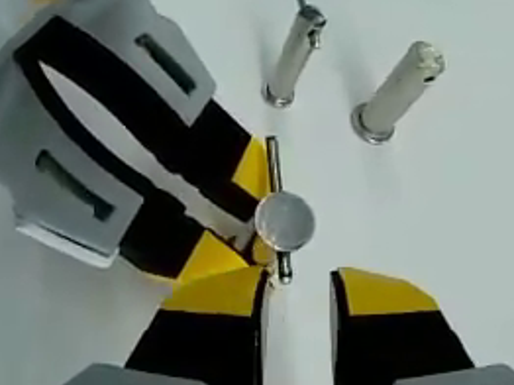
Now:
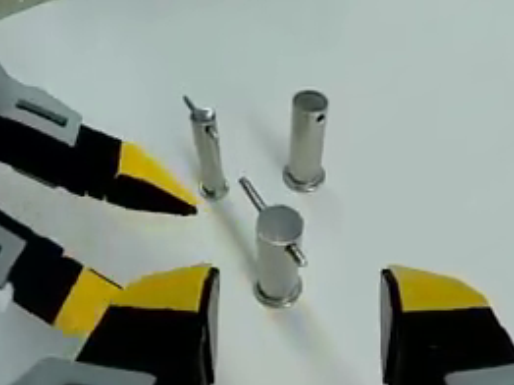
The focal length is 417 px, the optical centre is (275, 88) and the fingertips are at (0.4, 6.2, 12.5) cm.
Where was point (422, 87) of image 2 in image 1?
out of view
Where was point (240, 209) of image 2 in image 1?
[291, 131]
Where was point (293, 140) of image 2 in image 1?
[385, 85]
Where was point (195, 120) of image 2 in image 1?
[302, 17]
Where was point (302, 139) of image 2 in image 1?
[397, 90]
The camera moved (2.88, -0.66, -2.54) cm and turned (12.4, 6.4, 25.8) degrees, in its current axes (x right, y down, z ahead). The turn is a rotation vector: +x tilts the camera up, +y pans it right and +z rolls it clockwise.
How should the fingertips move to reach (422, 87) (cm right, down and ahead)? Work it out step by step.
Same point in image 1: out of view, so can't triangulate
Estimated depth: about 34.0 cm
Right of the camera: about 12.6 cm
Down from the camera: about -0.1 cm
Offset = (right, down, depth) - fingertips = (12.6, -0.1, 34.0) - (0.4, 6.2, 12.5) = (12.2, -6.3, 21.5) cm
Between the fingers? no
